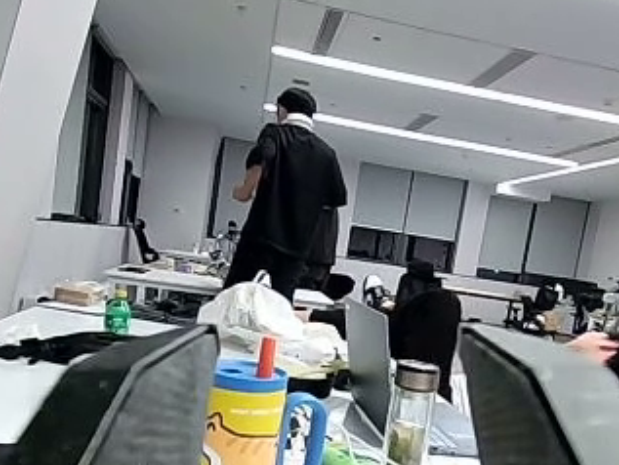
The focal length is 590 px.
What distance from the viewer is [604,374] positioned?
2.74 inches

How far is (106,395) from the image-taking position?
0.07m

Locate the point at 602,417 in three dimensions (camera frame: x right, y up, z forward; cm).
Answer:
(3.3, -2.1, 6.3)

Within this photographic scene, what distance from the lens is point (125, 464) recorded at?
66mm

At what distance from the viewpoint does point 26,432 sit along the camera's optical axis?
2.51 inches

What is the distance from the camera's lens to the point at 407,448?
799 millimetres

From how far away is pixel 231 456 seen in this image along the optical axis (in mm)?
506

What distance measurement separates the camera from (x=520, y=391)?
0.230 feet

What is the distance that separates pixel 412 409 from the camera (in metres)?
0.80

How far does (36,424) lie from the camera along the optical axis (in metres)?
0.07
